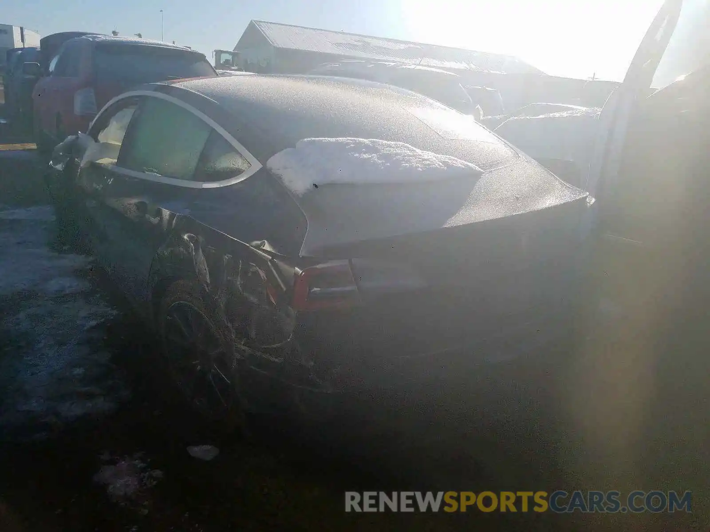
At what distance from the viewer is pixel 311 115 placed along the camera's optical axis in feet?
8.96

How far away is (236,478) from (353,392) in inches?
28.2

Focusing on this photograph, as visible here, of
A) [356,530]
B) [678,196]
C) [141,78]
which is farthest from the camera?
[141,78]

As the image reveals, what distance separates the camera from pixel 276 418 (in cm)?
220

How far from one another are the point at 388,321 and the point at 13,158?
9.39m

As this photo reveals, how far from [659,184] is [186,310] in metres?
3.72

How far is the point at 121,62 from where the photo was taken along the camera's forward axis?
7082 mm

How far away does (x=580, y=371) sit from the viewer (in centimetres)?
318

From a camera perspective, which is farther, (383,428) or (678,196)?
(678,196)

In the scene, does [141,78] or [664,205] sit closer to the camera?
[664,205]

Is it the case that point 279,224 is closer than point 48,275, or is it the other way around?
point 279,224

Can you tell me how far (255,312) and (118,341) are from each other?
1.71 meters

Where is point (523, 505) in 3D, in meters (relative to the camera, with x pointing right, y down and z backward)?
(0.67, 0.96, -2.28)

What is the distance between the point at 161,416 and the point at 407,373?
1338 mm

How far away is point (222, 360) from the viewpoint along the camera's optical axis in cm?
240

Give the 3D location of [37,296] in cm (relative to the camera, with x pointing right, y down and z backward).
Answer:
(-222, 21, -400)

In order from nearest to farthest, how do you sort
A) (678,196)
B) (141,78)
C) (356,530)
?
(356,530) < (678,196) < (141,78)

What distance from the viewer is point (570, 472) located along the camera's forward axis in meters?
2.45

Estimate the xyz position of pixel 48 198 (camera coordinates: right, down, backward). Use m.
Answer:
(-3.52, -0.78, -6.55)

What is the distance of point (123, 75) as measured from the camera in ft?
23.0

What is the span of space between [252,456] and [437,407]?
2.81 ft

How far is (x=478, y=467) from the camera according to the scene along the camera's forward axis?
2453mm

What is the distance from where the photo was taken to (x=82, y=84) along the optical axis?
6.91 metres
